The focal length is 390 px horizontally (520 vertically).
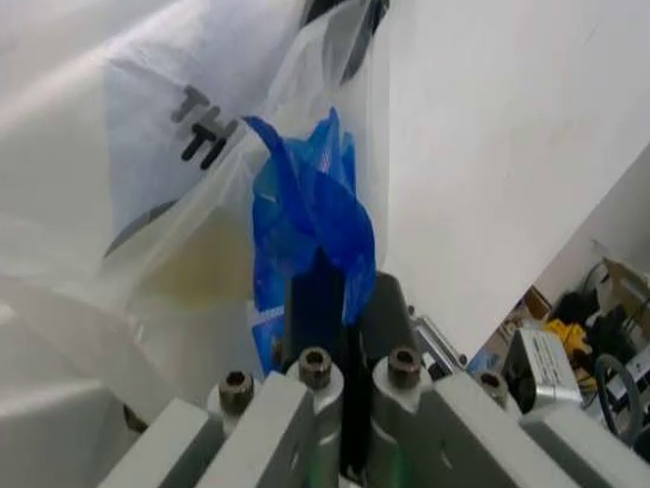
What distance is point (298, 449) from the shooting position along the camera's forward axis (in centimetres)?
7.4

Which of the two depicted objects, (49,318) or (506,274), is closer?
(49,318)

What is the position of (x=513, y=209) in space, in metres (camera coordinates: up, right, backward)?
(0.030, 0.225, -0.482)

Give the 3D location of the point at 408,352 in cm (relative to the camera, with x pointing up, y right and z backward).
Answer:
(-1.9, 1.9, -9.1)

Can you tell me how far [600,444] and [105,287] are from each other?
220mm

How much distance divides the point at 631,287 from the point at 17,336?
191.8cm

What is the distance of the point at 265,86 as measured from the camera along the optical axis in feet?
0.750

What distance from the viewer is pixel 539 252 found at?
570 mm

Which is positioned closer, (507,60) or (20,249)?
(20,249)

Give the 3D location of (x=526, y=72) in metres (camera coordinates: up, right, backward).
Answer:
(0.120, 0.188, -0.380)

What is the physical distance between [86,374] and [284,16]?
7.81 inches

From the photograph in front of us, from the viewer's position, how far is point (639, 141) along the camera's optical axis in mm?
544

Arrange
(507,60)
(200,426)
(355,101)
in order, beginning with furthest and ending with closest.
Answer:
(507,60)
(355,101)
(200,426)

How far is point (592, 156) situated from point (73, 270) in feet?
1.864

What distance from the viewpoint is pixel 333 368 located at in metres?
0.089

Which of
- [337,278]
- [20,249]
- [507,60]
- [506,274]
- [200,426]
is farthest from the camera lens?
[506,274]

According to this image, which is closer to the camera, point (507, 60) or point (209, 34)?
point (209, 34)

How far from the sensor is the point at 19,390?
20.4 cm

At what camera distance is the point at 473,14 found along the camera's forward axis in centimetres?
32.1

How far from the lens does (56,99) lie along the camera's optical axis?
0.177 meters

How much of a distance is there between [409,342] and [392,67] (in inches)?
9.55

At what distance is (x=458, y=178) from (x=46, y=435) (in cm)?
38.4

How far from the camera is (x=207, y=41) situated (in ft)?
0.665
